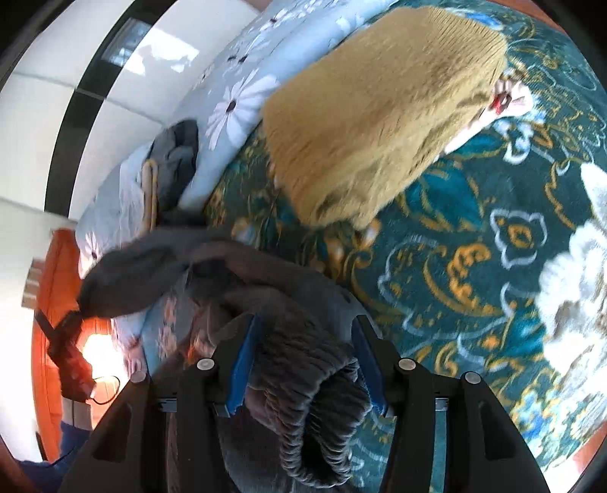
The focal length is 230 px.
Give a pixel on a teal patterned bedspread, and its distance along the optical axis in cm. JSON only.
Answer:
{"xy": [474, 235], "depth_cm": 15.7}

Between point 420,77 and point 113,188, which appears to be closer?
point 420,77

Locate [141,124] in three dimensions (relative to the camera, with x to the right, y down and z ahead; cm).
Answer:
(-110.5, -92.1, 110.5)

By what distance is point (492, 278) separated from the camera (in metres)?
0.142

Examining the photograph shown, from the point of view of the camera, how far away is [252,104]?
335 mm

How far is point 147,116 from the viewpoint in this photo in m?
1.086

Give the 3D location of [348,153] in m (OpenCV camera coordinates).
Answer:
(0.033, -0.076, 0.154)

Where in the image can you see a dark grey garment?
(235, 273)

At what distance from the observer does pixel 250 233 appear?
13.08 inches

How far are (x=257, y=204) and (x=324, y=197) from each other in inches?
7.57

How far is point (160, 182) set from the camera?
1.349ft

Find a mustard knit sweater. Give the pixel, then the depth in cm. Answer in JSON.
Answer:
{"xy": [379, 114], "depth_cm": 14.8}

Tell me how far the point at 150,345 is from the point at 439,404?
32.84 inches

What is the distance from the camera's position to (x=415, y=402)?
55mm

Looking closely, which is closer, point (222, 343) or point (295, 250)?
point (222, 343)

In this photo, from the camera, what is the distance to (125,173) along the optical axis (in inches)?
19.72

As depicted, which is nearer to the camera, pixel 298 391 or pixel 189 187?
pixel 298 391

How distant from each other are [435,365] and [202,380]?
0.574 ft

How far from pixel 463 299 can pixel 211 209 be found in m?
0.435

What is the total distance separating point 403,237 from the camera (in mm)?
197
